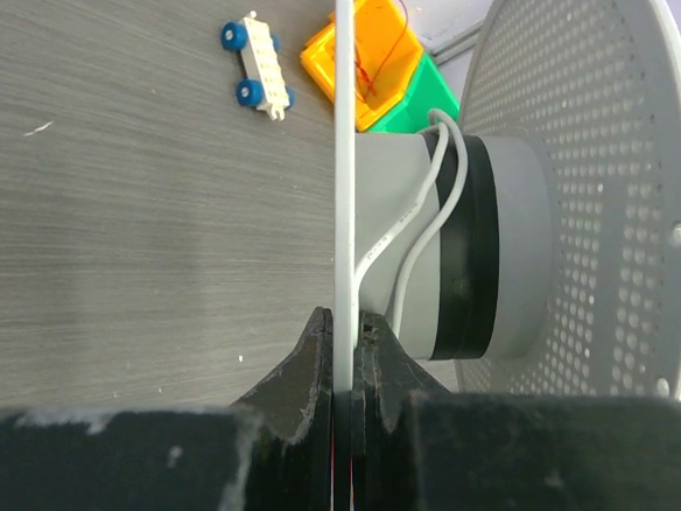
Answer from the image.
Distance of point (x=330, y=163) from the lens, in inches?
About 24.5 in.
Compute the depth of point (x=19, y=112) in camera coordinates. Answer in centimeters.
Roughly 37.1 cm from the viewpoint.
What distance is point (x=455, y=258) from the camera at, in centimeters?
Its depth is about 14.8 cm.
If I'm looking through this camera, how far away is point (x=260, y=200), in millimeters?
The depth is 522 mm.
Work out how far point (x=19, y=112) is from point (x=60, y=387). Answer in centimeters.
The distance is about 19.9 cm.
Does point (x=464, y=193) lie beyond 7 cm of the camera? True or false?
true
